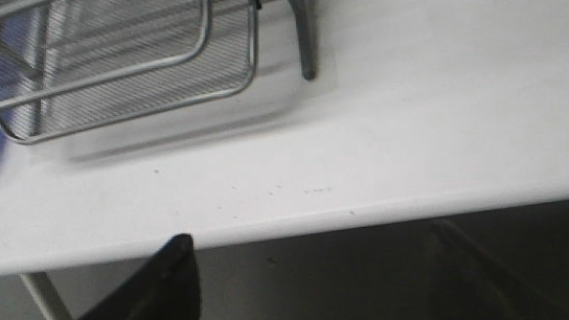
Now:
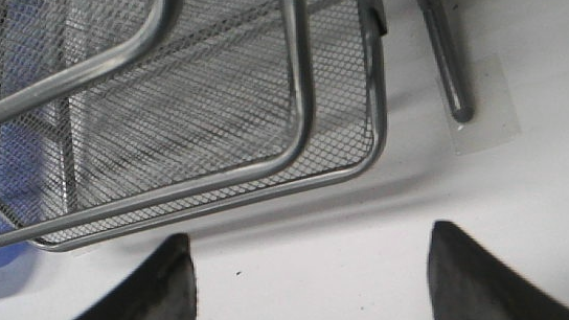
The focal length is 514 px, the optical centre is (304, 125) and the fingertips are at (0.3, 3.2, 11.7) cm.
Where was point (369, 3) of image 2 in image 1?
out of view
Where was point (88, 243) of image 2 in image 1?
[52, 138]
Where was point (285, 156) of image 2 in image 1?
[193, 52]
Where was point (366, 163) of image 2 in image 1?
[243, 84]
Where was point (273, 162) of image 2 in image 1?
[184, 55]
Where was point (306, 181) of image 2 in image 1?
[207, 96]
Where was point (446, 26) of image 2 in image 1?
[306, 25]
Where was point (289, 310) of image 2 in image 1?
[187, 191]
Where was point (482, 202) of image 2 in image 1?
[312, 125]
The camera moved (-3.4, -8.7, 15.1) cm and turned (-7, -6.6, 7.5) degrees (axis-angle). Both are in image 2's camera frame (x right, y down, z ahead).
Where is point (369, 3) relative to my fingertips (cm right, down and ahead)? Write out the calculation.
Same point in image 1: out of view, so can't triangulate
Depth ≈ 19.9 cm
Right of the camera = (x - centre x) · depth / focal length = (369 - 304) · 19.9 / 514 = 2.5 cm
Down from the camera = (y - centre y) · depth / focal length = (3 - 125) · 19.9 / 514 = -4.7 cm
Offset = (right, down, depth) - fingertips = (2.5, -4.7, 19.9) - (0.3, 3.2, 11.7) = (2.2, -7.9, 8.2) cm
Between the fingers? no
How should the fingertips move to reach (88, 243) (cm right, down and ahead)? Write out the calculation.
Same point in image 1: (52, 138)
Lens distortion: small
Corrected for the turn = (52, 138) rotated by (7, 6.6, -7.5) degrees = (121, 104)
Disparity in y = 104 - 243 = -139 px
Pixels from centre = 104 - 125 = -21 px
Depth = (focal length · move down - pixels from centre · move ahead) / disparity = (514 · (-8.7) - (-21) · 15.1) / (-139) = (-4471.8 - (-317.1)) / (-139) = -4154.7 / (-139) = 29.9 cm
Right of the camera ≈ -12.4 cm
Down from the camera ≈ 6.8 cm
Offset = (right, down, depth) - fingertips = (-12.4, 6.8, 29.9) - (0.3, 3.2, 11.7) = (-12.7, 3.6, 18.2) cm
Between the fingers? no
